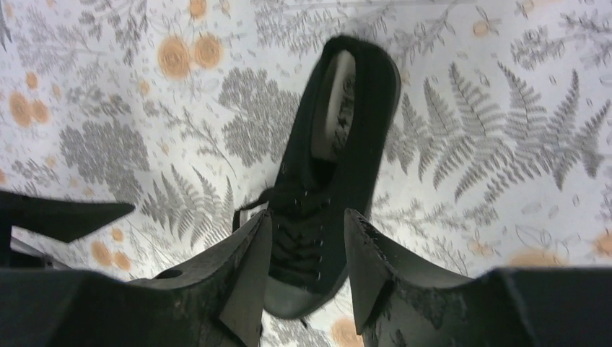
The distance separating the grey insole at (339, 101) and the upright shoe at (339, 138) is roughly 2.9 centimetres.
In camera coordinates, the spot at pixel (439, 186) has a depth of 24.5 centimetres.
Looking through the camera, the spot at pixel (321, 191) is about 24.4 centimetres away.
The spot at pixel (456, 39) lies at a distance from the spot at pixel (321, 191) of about 14.4 centimetres.
